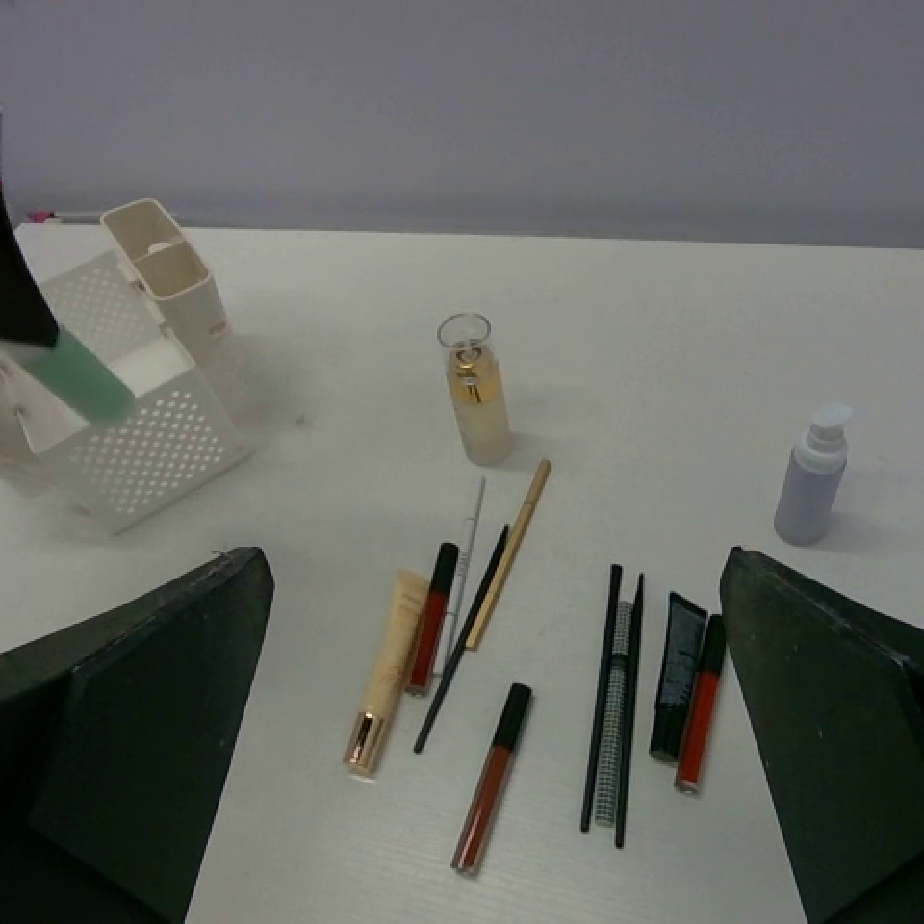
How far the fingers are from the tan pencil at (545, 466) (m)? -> 0.401
